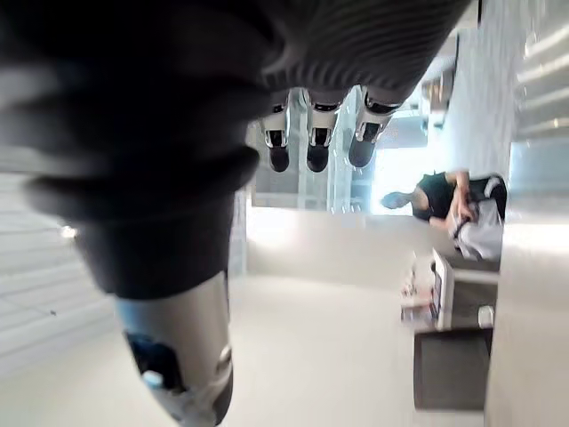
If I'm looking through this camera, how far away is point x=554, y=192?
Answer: ~32 cm
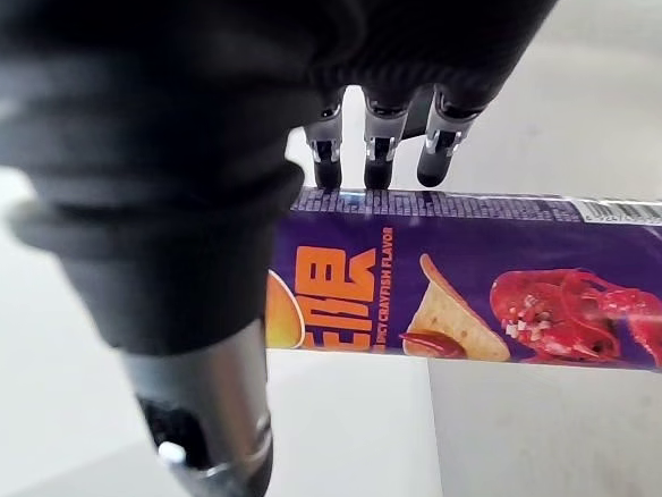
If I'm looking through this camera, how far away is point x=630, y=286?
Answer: ~12 cm
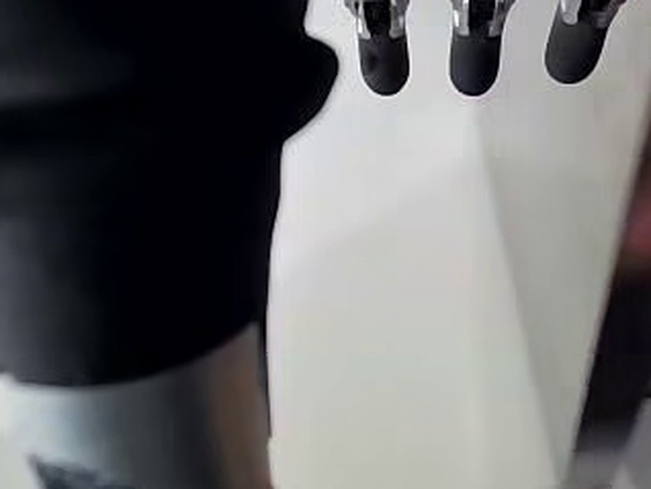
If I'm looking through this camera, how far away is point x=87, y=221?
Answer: ~6 cm
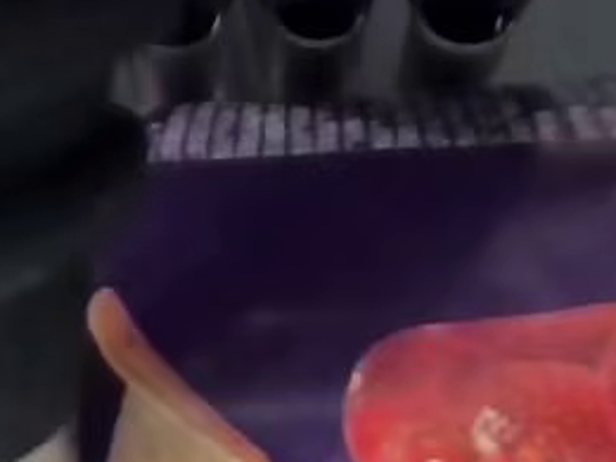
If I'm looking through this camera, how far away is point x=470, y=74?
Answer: ~12 cm
